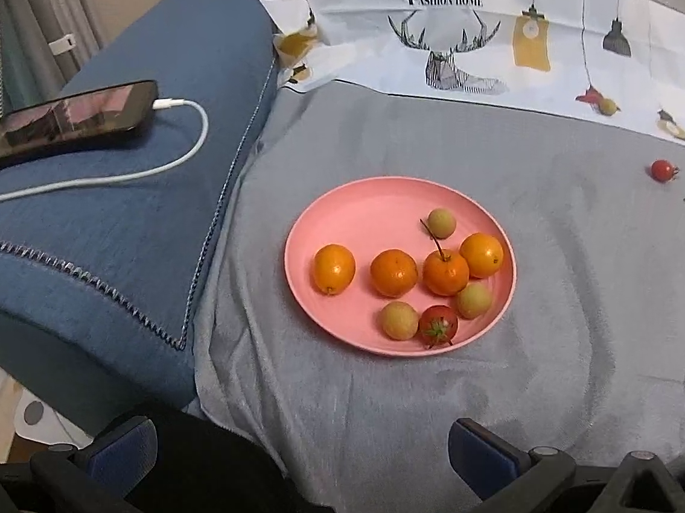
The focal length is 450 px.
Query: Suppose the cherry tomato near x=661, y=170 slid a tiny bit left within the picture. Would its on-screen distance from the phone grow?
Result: no
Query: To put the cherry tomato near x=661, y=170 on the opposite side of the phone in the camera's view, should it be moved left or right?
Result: left
